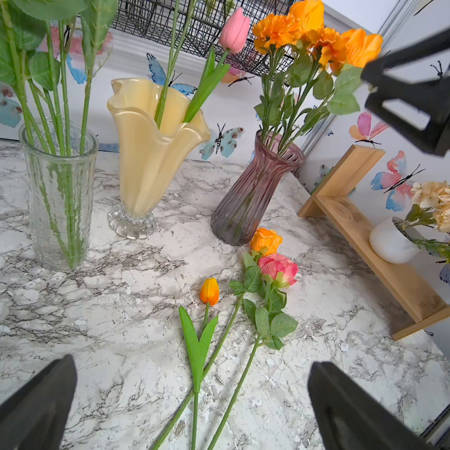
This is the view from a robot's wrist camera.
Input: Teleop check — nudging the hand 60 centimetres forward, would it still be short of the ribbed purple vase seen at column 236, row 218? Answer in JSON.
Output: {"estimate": false}
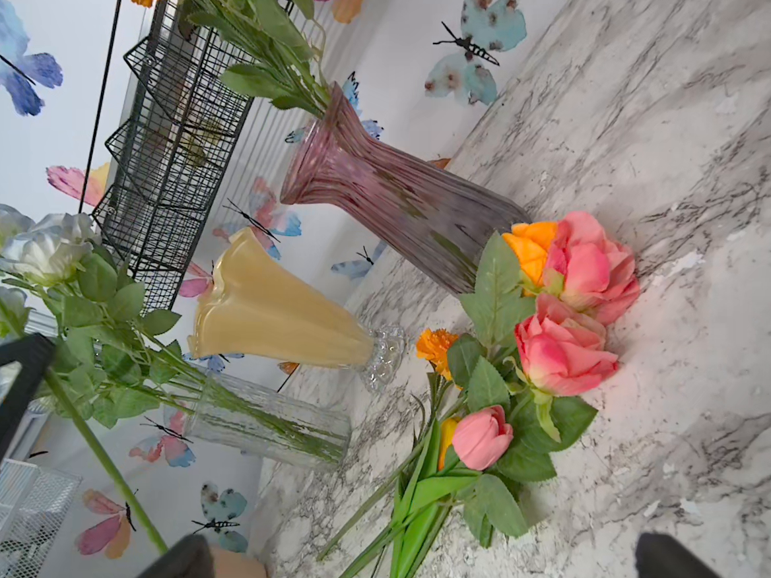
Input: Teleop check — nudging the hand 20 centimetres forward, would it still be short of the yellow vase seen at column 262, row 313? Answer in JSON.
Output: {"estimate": true}
